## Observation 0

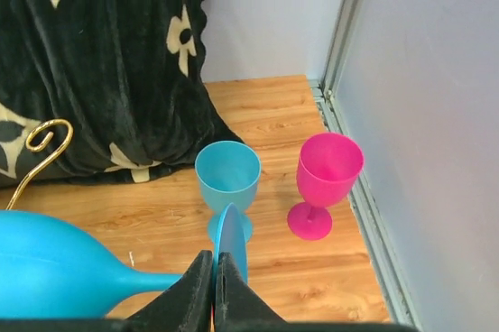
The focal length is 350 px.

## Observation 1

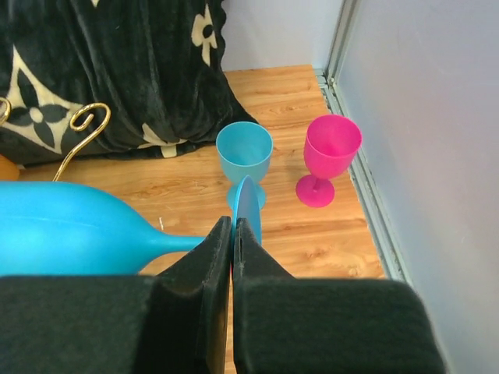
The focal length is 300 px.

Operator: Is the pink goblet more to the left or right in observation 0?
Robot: right
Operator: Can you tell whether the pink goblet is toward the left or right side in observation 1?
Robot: right
